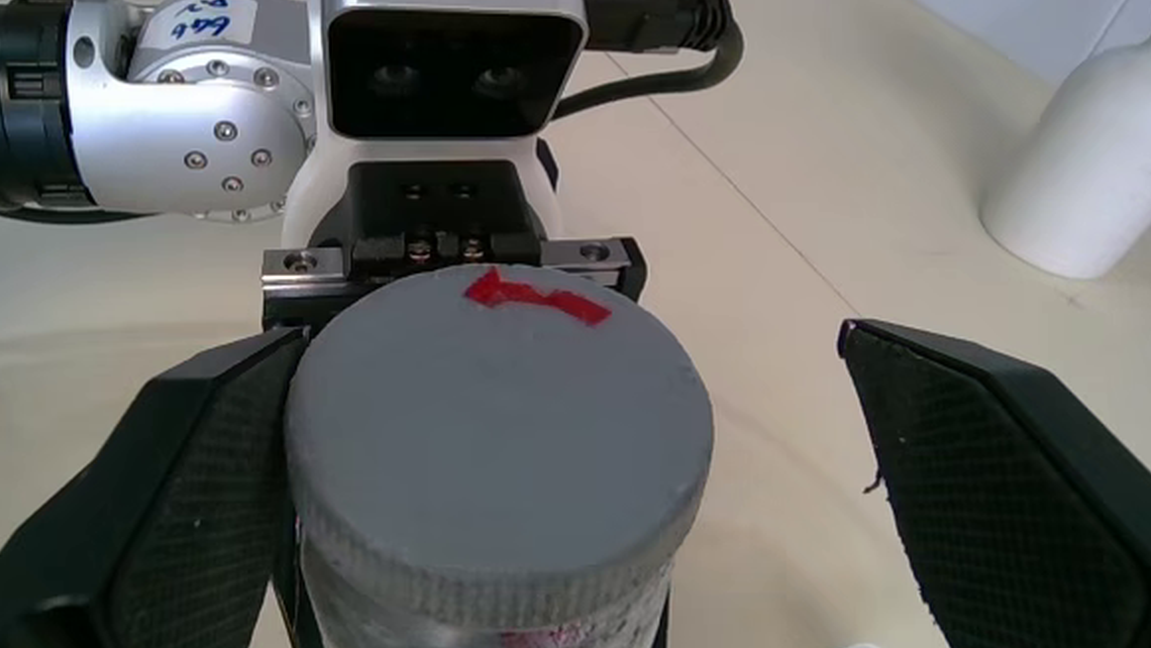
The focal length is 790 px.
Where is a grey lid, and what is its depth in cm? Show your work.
Position in the image: (500, 464)
Opposite edges: (288, 446), (710, 446)
Size in the image = 710 - 288 = 422 px
True size ~ 4.3 cm
Distance from the camera = focal length * true size / size in the image = 790 * 4.3 / 422 = 8.0 cm
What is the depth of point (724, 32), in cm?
15.4
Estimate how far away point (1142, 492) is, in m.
0.063
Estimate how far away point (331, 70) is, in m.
0.127
